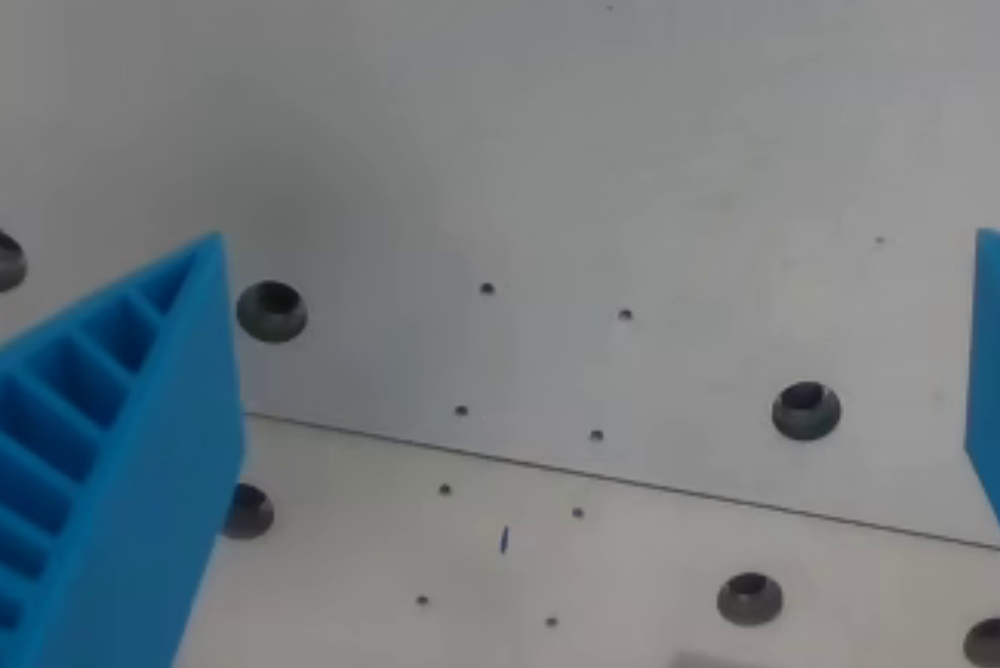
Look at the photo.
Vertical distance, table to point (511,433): 0 centimeters
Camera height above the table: 42 centimeters
